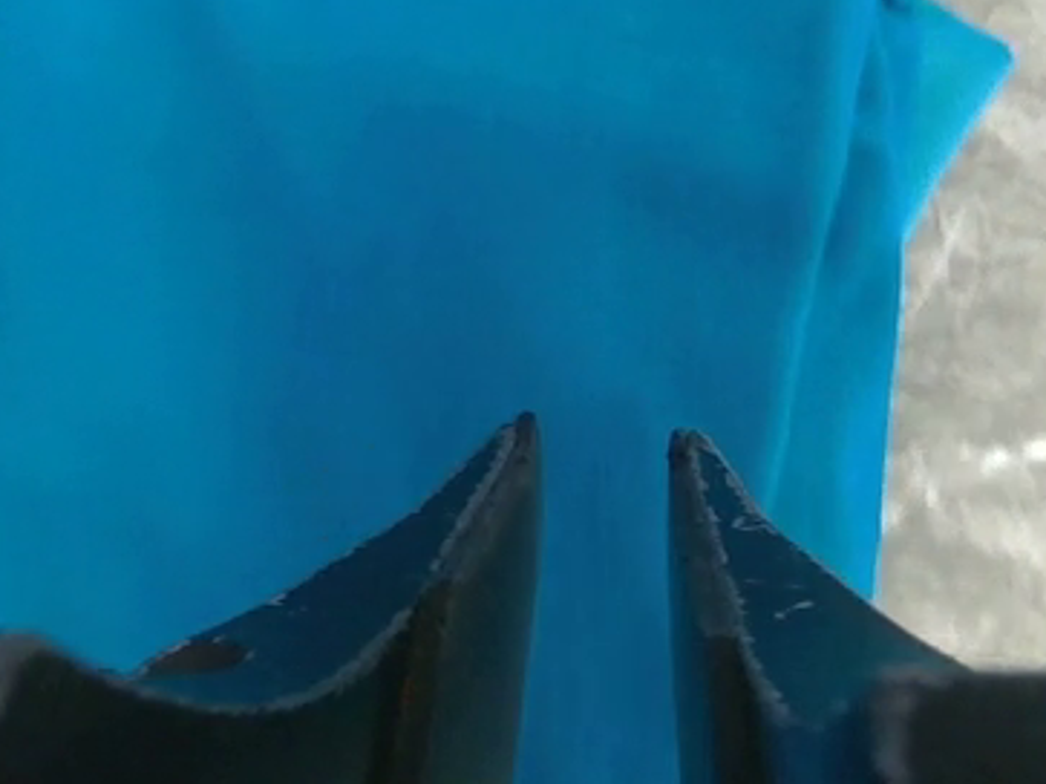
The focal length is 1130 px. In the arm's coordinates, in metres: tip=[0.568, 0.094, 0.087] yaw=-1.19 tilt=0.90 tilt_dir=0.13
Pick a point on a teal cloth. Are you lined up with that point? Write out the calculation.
Teal cloth: pixel (301, 50)
Where the gripper would land if it went straight down: (557, 429)
Error right in the picture: about -0.038 m
Error up in the picture: about 0.057 m
Picture right, in the arm's axes = (cos(yaw), sin(yaw)) = (cos(-1.19), sin(-1.19)) = (0.372, -0.928)
Picture up, in the arm's axes = (-sin(yaw), cos(yaw)) = (0.928, 0.372)
Move = error right * picture right + error up * picture up = -0.038 * (0.372, -0.928) + 0.057 * (0.928, 0.372) = (0.039, 0.056) m
Target = tip + move = (0.568, 0.094) + (0.039, 0.056) = (0.607, 0.150) m
Distance to move = sqrt(0.039^2 + 0.056^2) = 0.068 m
Lined up (within 0.02 m)? 0.068 >= 0.02, so no
